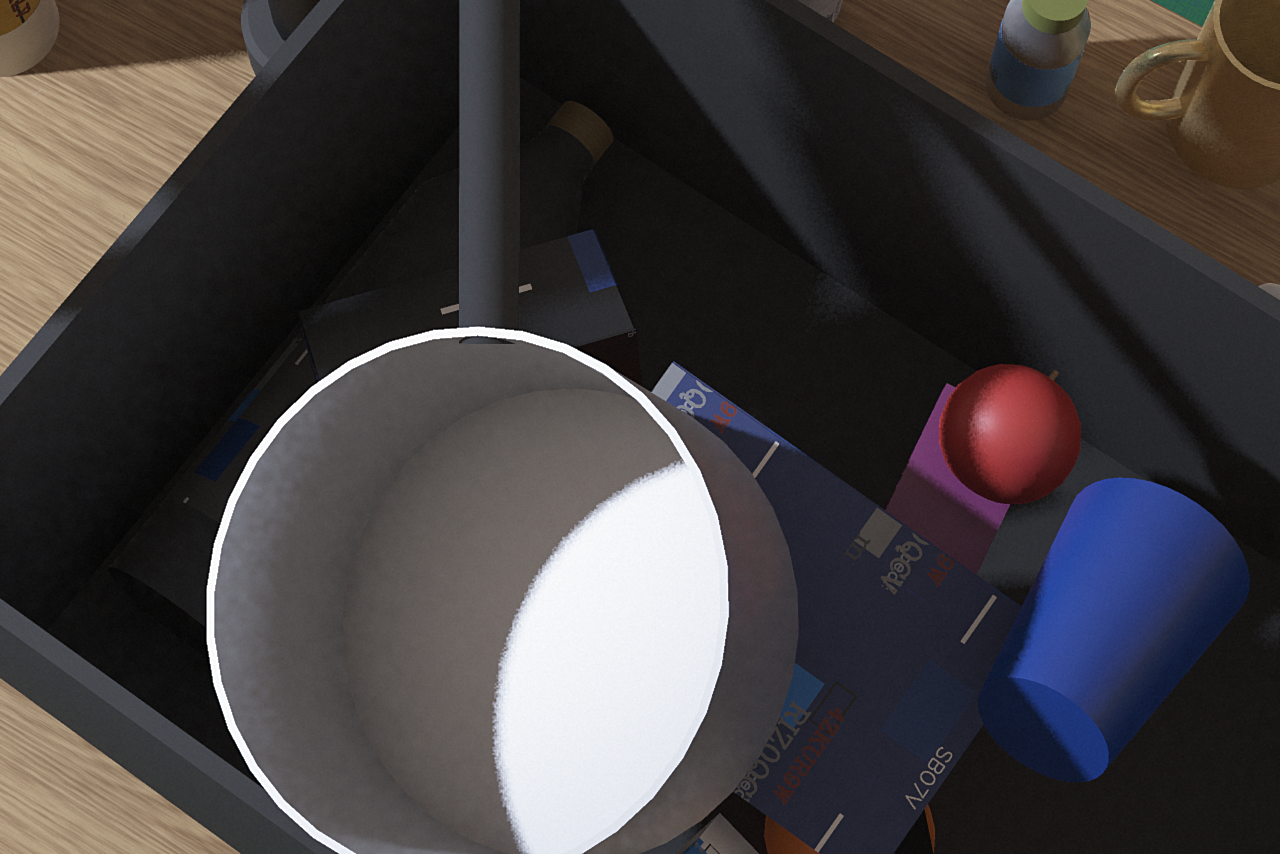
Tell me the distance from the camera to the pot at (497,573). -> Roughly 103.8 centimetres.
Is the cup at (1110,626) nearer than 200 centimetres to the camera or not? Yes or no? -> Yes.
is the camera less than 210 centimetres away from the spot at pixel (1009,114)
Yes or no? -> Yes.
